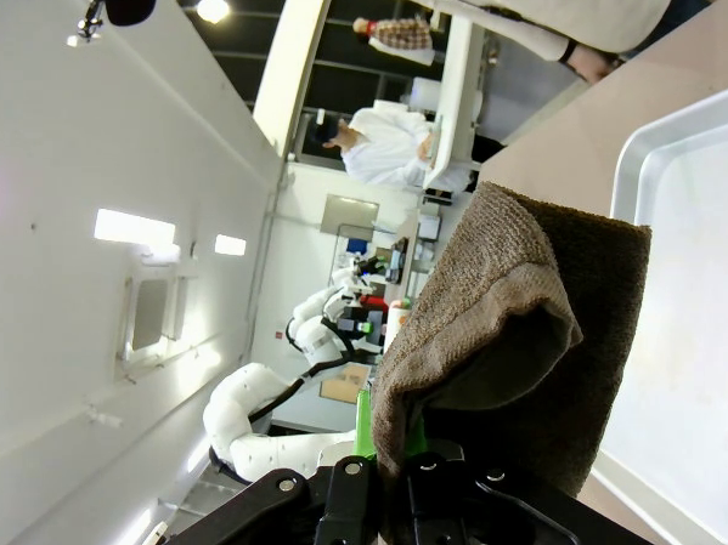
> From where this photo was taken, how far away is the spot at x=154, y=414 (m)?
3.300 m
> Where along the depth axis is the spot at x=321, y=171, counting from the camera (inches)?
248.4 in
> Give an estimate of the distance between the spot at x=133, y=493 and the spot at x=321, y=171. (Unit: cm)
484.9 cm
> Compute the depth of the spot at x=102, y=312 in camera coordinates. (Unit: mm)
2403 mm
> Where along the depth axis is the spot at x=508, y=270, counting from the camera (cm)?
9.4 cm
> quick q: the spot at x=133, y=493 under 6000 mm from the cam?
yes
